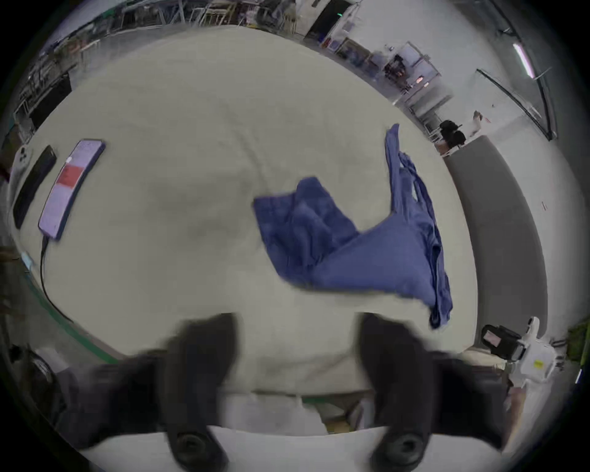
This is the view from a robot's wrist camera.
Query: The spot at (293, 363) further away than the spot at (167, 319)?
Result: Yes.
Query: If I'm looking through this camera, how far away is the spot at (384, 104) in millimeters?
Result: 700 millimetres.
Query: distance from camera to the spot at (323, 286) in millimeters?
Result: 207 millimetres.
Query: Who's farther from the camera here, the spot at (234, 251) or the spot at (337, 105)?
Result: The spot at (337, 105).
Query: Not the pixel distance, the real one: how far is the spot at (293, 363) from the spot at (283, 248) in millimeters?
Result: 140 millimetres.
Query: How far into the scene is the spot at (283, 248), counting from the camera in millimeters?
Result: 206 millimetres.
